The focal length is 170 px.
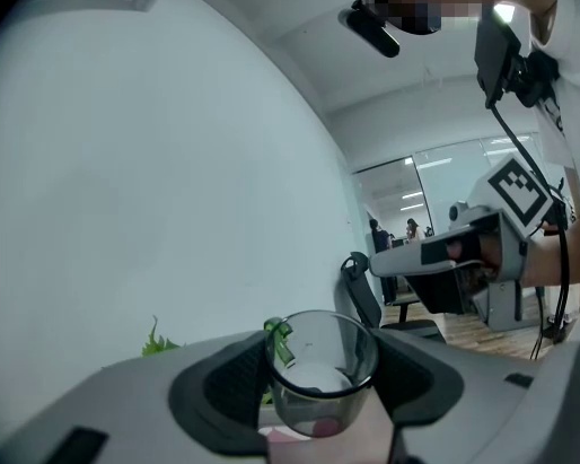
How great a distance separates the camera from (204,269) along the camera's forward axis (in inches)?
14.95

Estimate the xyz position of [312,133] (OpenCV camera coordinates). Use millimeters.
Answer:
(148, -752, 1209)

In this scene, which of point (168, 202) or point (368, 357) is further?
point (168, 202)

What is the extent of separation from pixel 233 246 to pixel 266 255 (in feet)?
0.432

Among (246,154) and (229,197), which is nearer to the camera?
(229,197)

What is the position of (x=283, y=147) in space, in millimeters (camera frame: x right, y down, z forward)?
(-38, -418, 809)

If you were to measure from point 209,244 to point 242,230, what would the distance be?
4.48 inches

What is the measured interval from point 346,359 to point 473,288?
0.511 feet

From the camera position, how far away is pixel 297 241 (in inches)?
28.60

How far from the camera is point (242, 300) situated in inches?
17.17

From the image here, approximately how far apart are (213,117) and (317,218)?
0.673m

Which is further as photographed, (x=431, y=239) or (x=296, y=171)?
(x=296, y=171)

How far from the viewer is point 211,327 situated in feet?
1.137

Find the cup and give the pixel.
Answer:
(321, 382)

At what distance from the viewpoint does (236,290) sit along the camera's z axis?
43.2 centimetres

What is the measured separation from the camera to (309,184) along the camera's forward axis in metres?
0.962

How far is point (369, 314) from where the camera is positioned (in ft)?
3.091

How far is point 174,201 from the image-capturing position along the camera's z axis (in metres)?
0.356
